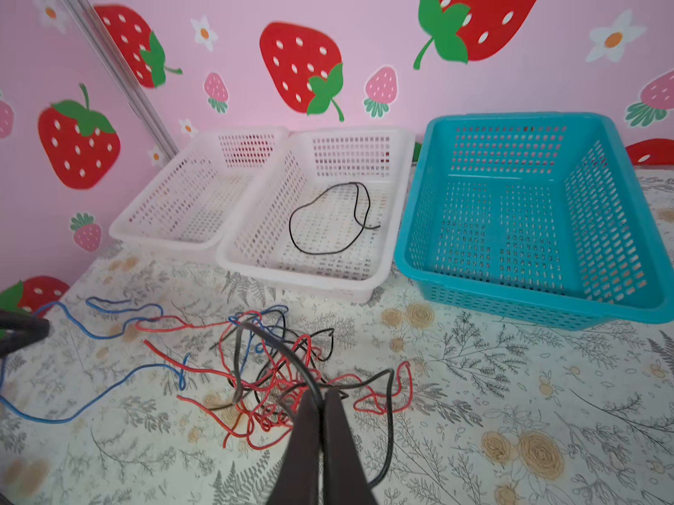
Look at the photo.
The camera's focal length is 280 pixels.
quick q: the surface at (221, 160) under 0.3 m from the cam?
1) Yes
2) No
2
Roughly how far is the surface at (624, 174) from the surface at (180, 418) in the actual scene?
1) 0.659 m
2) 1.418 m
1
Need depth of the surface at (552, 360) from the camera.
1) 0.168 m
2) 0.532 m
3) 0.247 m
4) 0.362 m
4
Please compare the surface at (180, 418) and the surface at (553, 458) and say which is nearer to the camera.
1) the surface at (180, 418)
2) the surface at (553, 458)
2
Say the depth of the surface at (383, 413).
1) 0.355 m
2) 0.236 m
1
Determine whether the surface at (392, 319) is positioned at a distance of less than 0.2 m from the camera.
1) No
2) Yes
1
